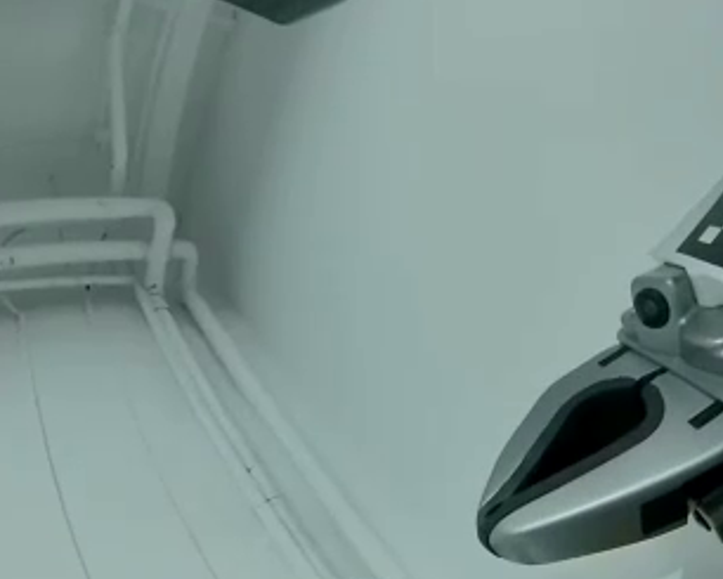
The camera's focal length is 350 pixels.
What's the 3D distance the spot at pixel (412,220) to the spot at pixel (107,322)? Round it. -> Just about 1.4 meters.
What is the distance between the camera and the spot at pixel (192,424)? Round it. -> About 1.2 meters from the camera.
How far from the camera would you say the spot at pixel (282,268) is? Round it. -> Depth: 1.6 meters.
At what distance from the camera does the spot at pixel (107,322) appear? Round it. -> It's about 1.5 meters away.
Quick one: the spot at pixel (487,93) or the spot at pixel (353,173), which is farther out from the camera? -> The spot at pixel (353,173), by depth.
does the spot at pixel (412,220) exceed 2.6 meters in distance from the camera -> No
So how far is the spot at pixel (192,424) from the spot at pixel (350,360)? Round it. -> About 0.6 meters apart.
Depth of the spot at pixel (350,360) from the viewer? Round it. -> Somewhere near 1.3 meters.
